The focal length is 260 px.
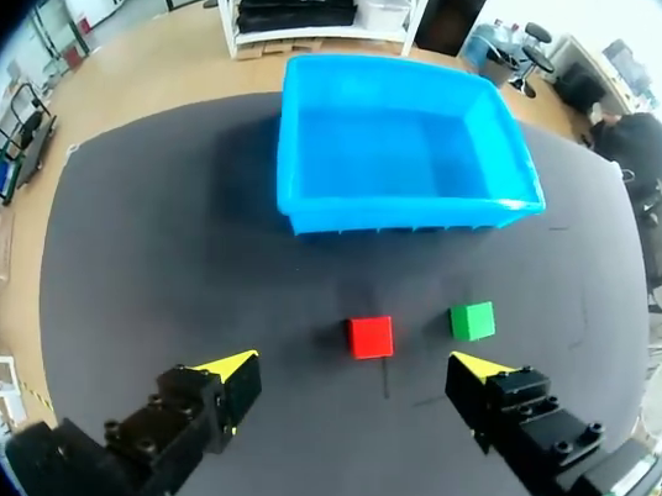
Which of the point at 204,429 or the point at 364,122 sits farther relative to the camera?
the point at 364,122

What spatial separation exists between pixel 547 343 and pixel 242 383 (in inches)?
12.42

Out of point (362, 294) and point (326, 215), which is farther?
point (362, 294)

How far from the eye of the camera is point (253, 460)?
16.9 cm

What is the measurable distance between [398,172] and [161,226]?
9.76 inches

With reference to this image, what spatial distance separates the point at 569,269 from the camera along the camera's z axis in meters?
0.23

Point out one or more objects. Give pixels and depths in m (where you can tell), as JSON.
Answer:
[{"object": "box", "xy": [403, 217]}, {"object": "green cube", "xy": [473, 320], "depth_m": 0.185}, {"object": "red cube", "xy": [372, 338], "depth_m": 0.181}]

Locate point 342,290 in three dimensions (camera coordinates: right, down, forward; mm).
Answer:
(10, 36, 217)

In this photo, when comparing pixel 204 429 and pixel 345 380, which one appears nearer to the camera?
pixel 204 429

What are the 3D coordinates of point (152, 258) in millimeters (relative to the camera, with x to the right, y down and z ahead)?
(-180, 8, 216)

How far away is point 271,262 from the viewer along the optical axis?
0.22 m

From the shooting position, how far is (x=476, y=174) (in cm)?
25.3

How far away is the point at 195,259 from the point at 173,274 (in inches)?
1.11

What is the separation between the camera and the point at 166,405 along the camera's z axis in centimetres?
5.5

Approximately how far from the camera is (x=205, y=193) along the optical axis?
0.778 feet

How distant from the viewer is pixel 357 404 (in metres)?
0.19

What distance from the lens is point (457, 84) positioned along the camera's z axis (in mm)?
220

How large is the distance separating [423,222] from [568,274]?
235 mm
